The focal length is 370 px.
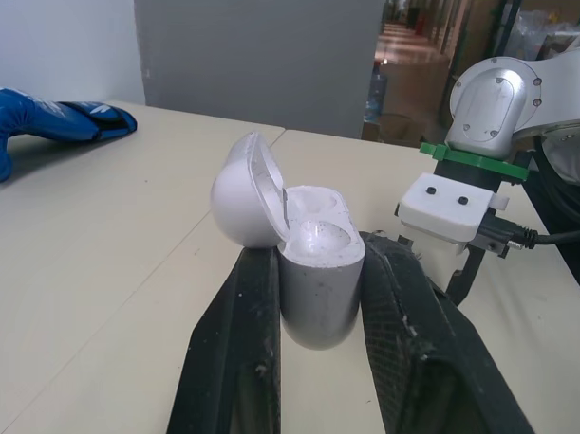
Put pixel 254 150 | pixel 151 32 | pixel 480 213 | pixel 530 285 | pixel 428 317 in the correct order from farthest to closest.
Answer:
pixel 151 32
pixel 530 285
pixel 480 213
pixel 254 150
pixel 428 317

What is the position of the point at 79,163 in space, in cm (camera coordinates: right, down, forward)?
(-29.3, -7.4, 51.6)

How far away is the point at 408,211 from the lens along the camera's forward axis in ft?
0.73

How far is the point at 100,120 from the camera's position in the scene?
0.57 m

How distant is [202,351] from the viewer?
62 mm

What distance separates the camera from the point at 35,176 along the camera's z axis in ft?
1.54

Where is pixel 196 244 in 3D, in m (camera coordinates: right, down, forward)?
(-0.092, 0.027, 0.370)

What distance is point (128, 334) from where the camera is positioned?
27.1 centimetres

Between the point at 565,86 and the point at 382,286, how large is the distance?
0.810 feet

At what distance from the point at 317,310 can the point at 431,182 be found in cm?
18.1

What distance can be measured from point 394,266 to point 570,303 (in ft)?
1.13

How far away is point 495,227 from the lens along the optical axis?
223 millimetres

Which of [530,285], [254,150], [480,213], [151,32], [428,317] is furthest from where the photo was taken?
[151,32]

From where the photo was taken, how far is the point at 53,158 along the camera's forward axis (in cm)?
52.4

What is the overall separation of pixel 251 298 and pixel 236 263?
0.01 metres

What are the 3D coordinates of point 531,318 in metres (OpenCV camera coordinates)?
(0.200, 0.085, 0.308)

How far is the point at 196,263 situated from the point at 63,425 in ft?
0.52

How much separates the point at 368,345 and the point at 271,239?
0.03 metres

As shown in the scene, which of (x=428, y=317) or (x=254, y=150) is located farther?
(x=254, y=150)

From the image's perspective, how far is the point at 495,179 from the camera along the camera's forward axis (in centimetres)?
25.2

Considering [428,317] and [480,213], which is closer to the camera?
[428,317]

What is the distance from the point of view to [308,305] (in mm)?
83

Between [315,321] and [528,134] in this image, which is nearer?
[315,321]
